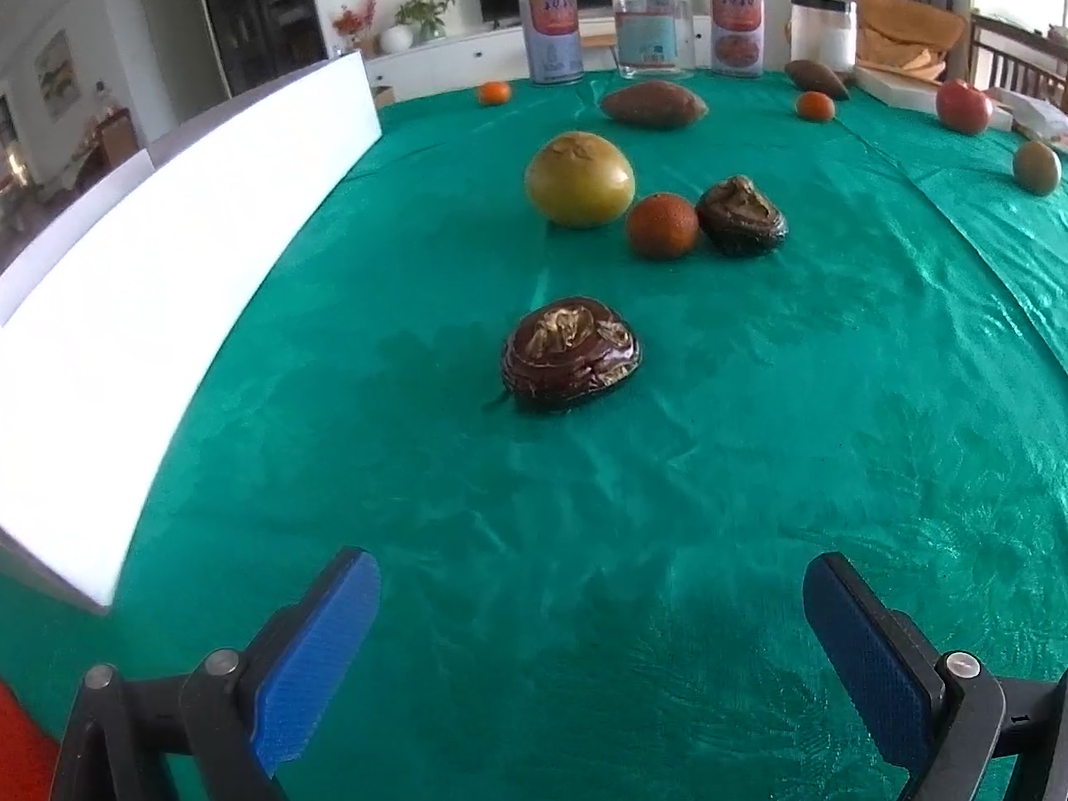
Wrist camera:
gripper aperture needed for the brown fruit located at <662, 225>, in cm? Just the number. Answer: 3
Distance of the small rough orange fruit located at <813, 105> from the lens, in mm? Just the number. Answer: 340
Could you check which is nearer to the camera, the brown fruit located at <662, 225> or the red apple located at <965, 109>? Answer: brown fruit
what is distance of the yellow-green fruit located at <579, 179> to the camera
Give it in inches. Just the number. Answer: 8
